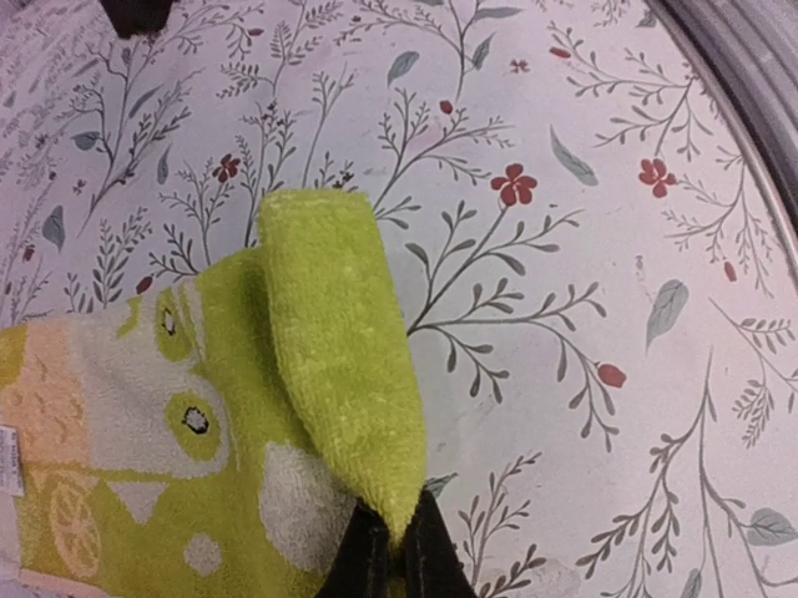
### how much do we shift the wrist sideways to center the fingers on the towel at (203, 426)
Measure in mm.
That's 63 mm left.

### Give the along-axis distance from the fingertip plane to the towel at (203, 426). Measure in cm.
Around 3.1 cm forward.

